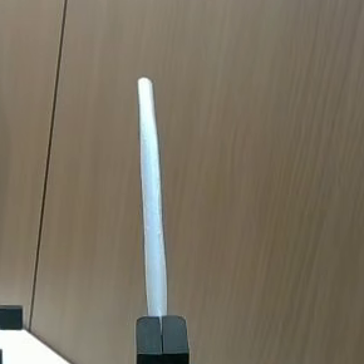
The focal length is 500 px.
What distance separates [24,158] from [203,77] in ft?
1.231

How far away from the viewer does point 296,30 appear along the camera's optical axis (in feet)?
1.548

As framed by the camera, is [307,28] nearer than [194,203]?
Yes

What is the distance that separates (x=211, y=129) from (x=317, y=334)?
228mm

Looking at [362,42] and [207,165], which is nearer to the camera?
[362,42]

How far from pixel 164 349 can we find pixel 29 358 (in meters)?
0.612

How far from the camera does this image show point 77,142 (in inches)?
27.15

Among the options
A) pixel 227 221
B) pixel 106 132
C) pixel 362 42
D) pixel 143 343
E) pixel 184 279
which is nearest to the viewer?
pixel 143 343

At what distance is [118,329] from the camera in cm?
62.9

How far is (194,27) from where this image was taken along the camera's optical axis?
0.552 metres

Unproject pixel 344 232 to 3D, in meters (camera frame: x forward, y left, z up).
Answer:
(0.437, -0.138, -0.044)

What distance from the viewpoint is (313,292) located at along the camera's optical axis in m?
0.454

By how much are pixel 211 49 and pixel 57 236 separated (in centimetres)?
36.2

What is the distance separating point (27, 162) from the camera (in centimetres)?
78.0

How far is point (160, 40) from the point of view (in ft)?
1.917

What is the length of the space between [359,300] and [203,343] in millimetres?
182

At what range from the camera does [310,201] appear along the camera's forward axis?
45.8cm

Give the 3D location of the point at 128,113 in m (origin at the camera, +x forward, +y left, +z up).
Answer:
(0.618, 0.067, 0.085)

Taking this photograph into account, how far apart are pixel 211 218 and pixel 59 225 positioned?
285mm

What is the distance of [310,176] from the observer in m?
0.459

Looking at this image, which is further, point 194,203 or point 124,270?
point 124,270

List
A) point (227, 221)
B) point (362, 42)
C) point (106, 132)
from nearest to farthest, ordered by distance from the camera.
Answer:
1. point (362, 42)
2. point (227, 221)
3. point (106, 132)

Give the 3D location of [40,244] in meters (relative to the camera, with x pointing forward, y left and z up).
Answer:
(0.754, 0.222, -0.098)
